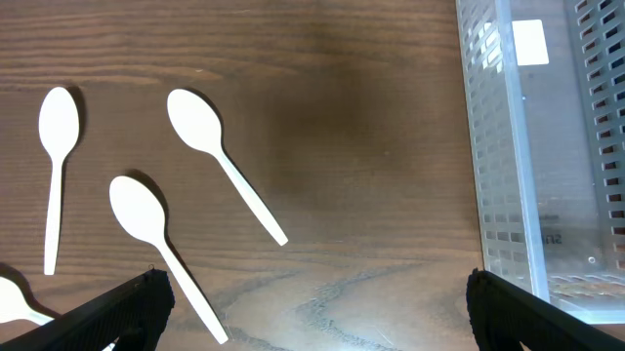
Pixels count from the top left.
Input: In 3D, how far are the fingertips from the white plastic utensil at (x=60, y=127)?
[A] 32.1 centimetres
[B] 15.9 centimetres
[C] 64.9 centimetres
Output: [A] 32.1 centimetres
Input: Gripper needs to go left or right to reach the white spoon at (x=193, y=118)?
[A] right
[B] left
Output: [B] left
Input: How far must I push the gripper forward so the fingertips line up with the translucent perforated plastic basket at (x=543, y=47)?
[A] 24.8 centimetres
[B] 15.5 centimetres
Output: [A] 24.8 centimetres
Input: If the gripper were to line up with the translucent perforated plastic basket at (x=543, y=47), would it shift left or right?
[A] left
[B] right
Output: [B] right
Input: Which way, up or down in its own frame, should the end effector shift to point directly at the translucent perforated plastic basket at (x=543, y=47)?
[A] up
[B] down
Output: [A] up
